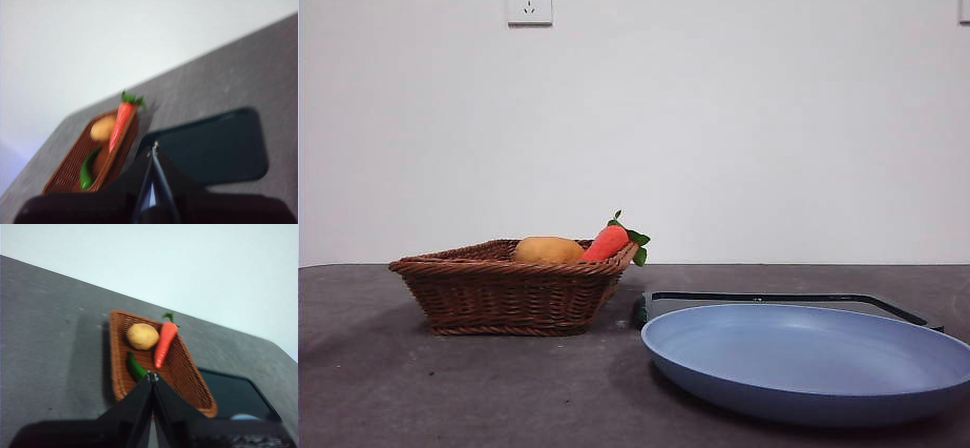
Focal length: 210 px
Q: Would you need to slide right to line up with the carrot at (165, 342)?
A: Yep.
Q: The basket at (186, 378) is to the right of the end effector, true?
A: Yep.
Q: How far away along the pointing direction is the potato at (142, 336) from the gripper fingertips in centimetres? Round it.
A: 35
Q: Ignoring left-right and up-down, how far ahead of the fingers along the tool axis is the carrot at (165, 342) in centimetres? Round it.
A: 38
